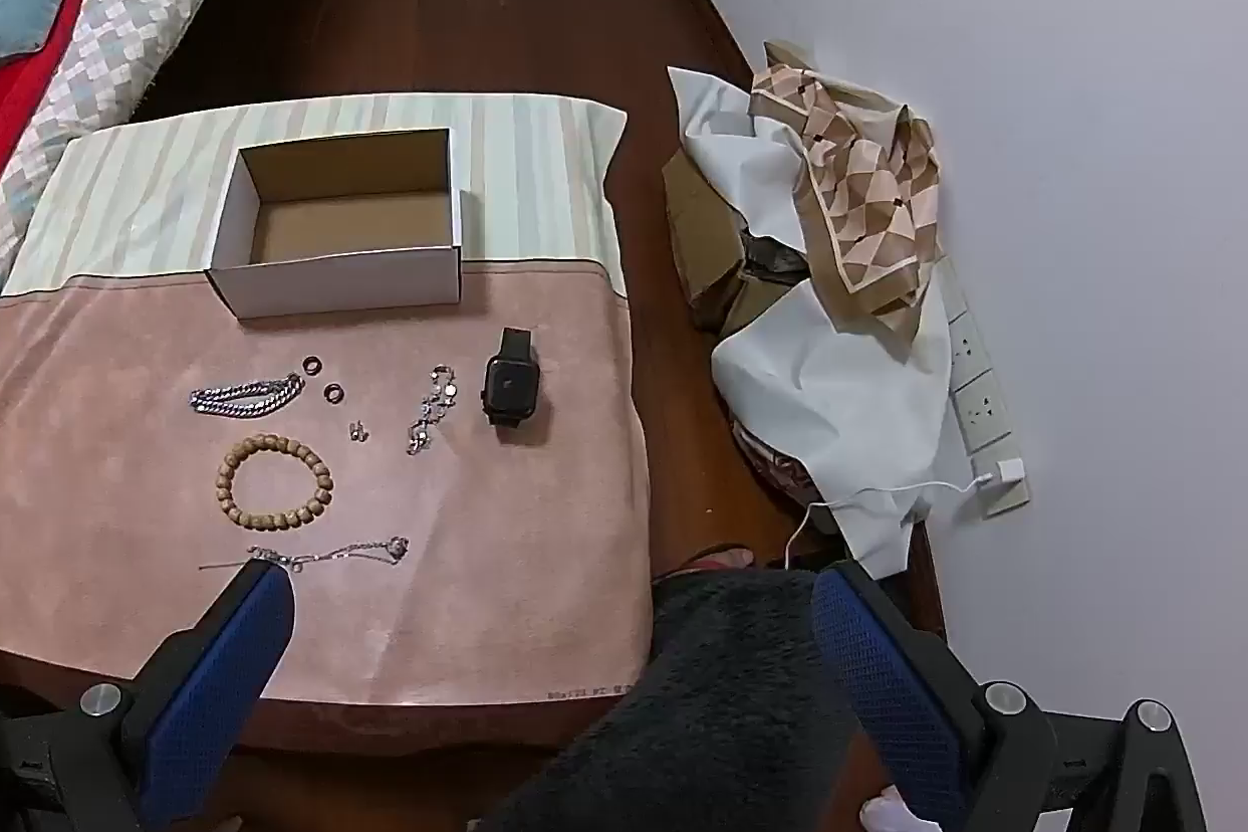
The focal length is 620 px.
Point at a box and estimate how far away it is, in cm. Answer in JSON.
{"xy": [331, 223], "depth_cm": 48.2}
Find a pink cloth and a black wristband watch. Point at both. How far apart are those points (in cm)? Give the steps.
Pink cloth: at (515, 614), depth ≈ 37.9 cm
Black wristband watch: at (509, 391), depth ≈ 39.3 cm
Gap in the image plane ≈ 14.3 cm
Depth gap = 39.3 - 37.9 = 1.4 cm
Distance = √(gap in the image plane² + depth gap²) = √(14.3² + 1.4²) = 14.4 cm
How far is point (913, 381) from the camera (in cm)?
75.2
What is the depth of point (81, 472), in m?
0.372
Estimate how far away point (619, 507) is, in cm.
41.7
